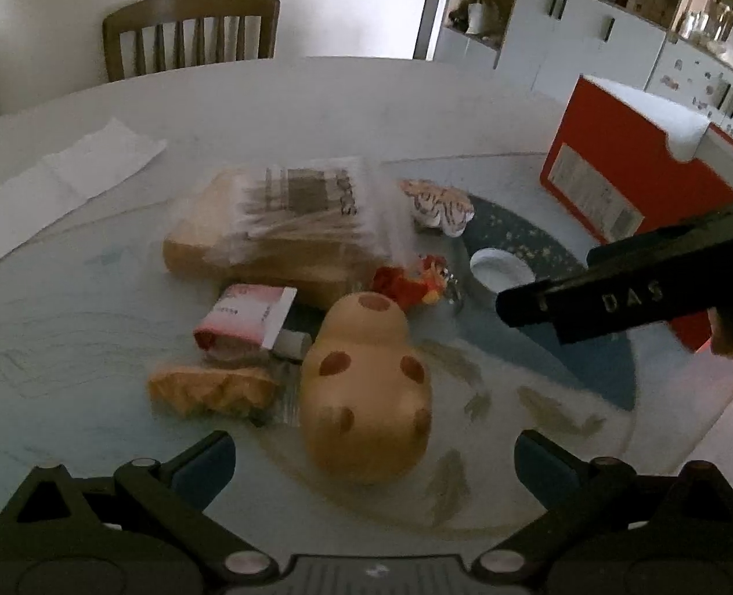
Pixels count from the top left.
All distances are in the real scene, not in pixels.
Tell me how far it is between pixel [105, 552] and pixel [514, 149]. 44.7 centimetres
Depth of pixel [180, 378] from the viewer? 16.6 centimetres
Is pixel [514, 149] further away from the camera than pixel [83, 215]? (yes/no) yes
